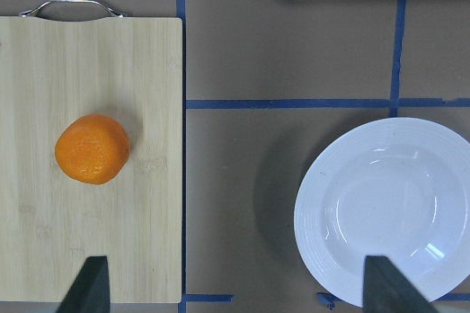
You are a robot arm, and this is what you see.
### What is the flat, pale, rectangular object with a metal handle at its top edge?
A wooden cutting board

### How wide is the orange at (93, 149), for grasping purposes? Answer in a sentence.
The width across the orange at (93, 149) works out to 7.7 centimetres.

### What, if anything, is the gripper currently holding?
The gripper is not holding anything.

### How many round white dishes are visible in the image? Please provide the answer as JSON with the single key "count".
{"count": 1}

